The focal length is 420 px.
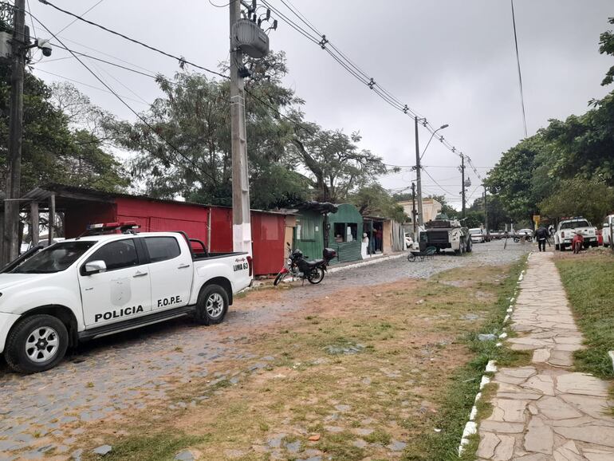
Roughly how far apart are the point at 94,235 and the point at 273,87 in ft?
48.5

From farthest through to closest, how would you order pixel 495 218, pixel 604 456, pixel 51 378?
pixel 495 218 > pixel 51 378 > pixel 604 456

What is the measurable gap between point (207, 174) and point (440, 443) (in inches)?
606

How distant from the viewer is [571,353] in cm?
495

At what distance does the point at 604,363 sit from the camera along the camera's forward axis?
14.4ft

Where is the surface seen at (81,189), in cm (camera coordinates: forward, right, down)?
(941, -499, -91)

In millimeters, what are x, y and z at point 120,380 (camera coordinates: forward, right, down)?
(4863, -2142, 1713)

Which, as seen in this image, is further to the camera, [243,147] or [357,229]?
[357,229]

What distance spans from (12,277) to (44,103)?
11657mm

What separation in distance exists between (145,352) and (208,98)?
41.9 feet

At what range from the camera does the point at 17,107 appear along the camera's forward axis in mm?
10945

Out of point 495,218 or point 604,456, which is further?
point 495,218

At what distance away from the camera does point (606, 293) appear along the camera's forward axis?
7551 millimetres

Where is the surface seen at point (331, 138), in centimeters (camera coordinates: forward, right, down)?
(2727, 156, -592)

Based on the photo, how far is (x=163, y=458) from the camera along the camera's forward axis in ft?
9.86

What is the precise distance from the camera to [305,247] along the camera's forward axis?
1928 cm

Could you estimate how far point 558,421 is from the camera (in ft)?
10.7

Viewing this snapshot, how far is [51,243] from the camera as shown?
7.15 m

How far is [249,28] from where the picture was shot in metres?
12.0

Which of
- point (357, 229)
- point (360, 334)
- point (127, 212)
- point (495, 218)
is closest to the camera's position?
point (360, 334)

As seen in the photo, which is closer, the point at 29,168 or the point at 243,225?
the point at 243,225

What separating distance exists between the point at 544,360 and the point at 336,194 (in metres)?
24.3

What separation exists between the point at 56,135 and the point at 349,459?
15.9 m
